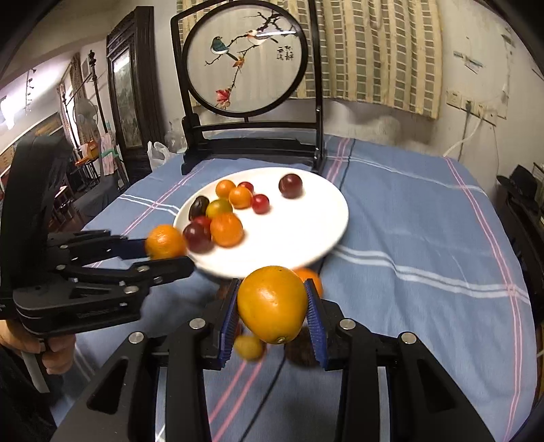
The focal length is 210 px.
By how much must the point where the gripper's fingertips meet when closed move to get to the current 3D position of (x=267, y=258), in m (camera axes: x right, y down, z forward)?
(-0.009, -0.002, 0.130)

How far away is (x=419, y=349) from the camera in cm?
5.6

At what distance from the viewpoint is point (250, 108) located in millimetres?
412

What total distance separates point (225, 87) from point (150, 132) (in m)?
1.25

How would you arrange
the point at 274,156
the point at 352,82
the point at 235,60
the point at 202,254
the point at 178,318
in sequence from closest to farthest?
the point at 178,318, the point at 202,254, the point at 235,60, the point at 274,156, the point at 352,82

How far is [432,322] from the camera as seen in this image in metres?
0.17

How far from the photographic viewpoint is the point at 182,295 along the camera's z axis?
23.2 centimetres

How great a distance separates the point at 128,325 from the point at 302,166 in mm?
449

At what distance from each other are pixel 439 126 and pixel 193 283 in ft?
3.91

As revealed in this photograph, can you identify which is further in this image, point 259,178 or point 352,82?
point 352,82

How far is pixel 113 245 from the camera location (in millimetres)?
142

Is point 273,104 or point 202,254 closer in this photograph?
point 202,254

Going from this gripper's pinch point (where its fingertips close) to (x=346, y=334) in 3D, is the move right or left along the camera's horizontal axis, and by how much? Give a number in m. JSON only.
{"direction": "right", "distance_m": 0.028}

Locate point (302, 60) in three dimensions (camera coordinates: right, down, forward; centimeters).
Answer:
(5.9, -33.8, 31.0)

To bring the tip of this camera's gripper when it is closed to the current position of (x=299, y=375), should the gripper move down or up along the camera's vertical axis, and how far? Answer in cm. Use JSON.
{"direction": "down", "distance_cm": 9.4}

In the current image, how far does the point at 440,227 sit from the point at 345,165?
0.863 ft

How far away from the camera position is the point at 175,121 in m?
1.35

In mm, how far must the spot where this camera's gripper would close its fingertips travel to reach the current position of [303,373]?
101

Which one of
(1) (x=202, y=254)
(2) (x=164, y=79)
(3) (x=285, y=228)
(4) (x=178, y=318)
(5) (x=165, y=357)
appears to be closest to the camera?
(5) (x=165, y=357)

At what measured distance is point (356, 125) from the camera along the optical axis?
0.92 metres

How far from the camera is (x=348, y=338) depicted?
70 millimetres

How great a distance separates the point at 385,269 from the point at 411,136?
0.98 meters

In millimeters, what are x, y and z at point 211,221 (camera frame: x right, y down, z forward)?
(-82, -13, 274)

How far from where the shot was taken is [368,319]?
0.19 meters

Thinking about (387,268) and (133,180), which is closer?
(387,268)

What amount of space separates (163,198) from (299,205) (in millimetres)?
292

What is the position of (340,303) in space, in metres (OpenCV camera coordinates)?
(0.073, 0.078, 0.209)
